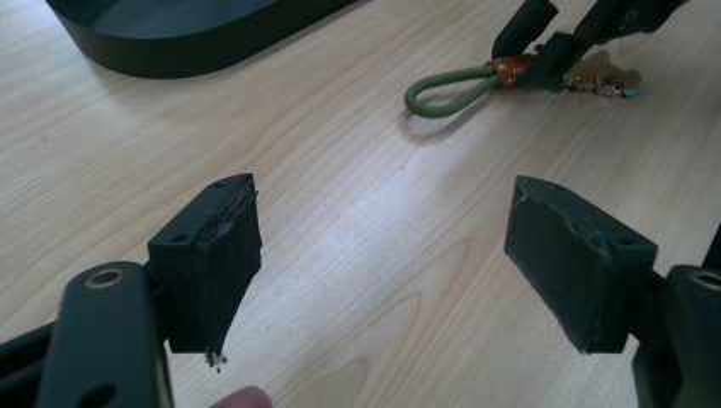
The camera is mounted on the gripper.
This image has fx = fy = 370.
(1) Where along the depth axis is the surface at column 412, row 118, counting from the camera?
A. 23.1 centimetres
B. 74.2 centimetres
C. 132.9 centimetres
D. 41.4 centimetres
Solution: A.
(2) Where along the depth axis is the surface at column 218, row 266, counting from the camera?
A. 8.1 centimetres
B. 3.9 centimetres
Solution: A.
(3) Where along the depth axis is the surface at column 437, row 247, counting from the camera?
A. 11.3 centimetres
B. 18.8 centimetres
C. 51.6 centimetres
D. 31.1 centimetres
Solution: B.
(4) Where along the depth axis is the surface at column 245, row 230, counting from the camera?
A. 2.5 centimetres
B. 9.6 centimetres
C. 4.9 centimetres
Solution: B.
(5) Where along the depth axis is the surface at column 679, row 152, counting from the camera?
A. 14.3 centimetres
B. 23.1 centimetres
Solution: B.
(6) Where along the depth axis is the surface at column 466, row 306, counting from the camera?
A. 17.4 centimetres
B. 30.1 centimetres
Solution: A.
